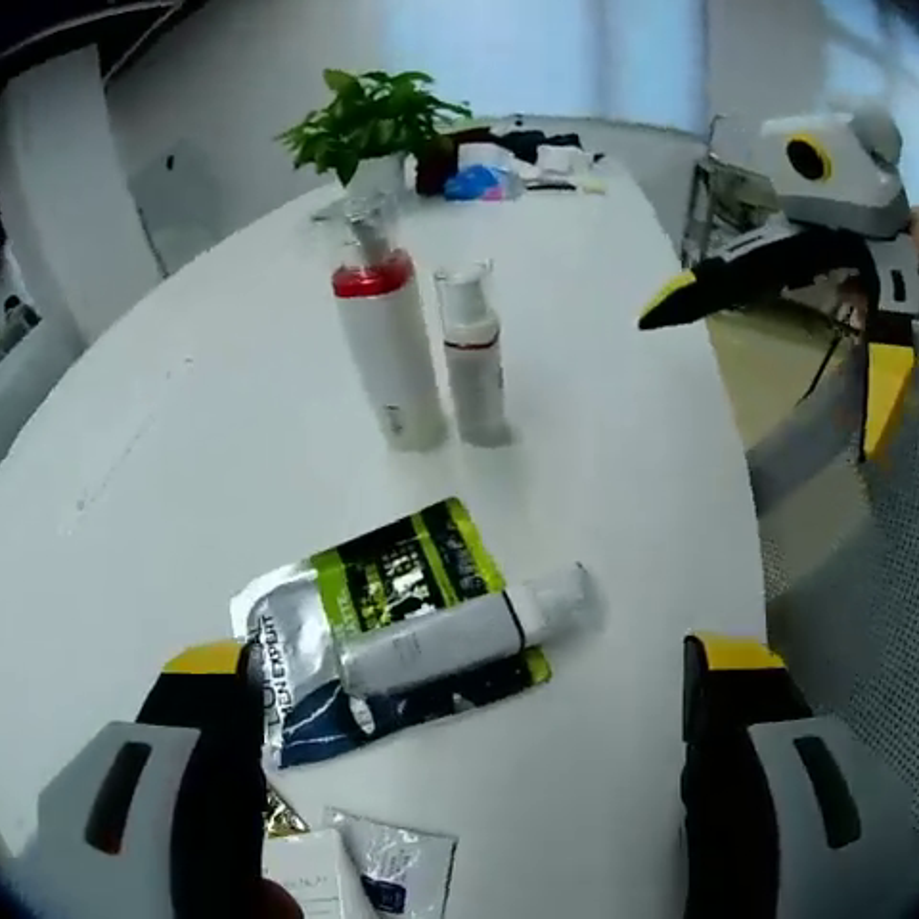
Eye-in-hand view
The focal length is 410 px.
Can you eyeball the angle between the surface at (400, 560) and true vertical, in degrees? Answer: 89
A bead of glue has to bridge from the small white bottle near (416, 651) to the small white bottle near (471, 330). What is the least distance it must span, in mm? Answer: 104
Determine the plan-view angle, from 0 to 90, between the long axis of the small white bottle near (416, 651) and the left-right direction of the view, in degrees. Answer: 18
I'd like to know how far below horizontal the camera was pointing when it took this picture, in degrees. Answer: 50
